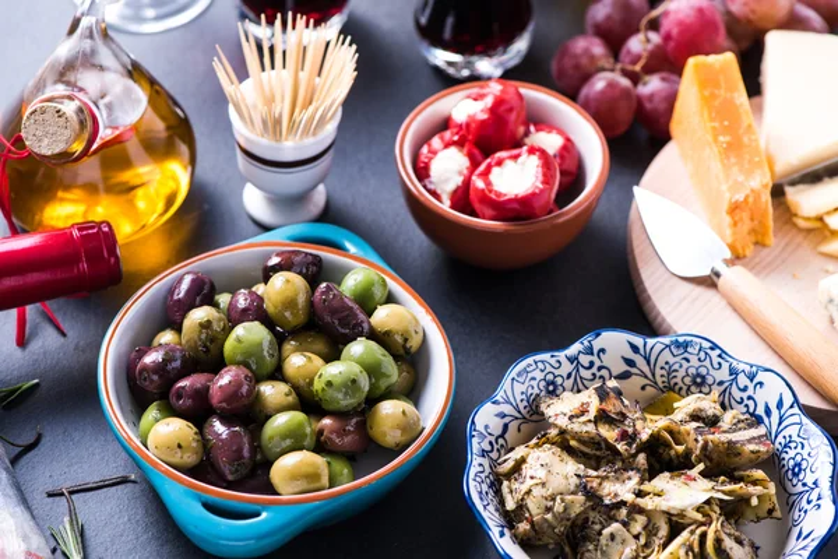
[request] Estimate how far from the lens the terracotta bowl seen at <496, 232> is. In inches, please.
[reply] 27.6
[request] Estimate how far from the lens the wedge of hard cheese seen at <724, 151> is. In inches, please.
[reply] 29.3
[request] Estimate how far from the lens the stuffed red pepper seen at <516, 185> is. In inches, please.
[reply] 27.5
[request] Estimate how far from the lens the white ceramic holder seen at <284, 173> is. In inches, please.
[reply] 28.5
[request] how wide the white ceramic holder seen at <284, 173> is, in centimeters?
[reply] 4.8
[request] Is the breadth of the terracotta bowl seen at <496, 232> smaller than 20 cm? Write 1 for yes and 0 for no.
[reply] 1
